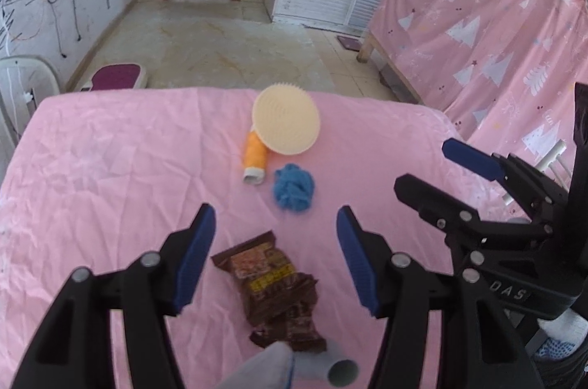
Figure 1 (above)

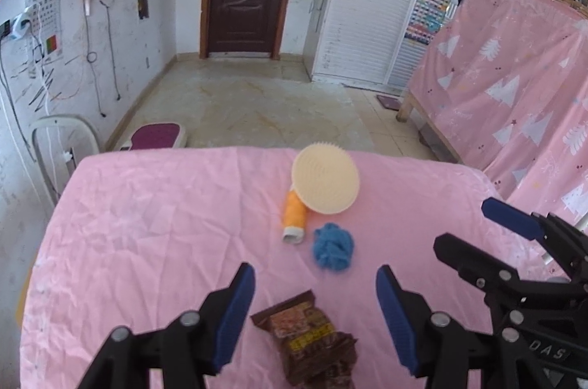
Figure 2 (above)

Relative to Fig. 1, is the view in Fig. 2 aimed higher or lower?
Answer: Higher.
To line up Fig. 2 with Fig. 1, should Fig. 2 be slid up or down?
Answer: Up.
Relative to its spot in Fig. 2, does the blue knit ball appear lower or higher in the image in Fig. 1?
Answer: Higher.
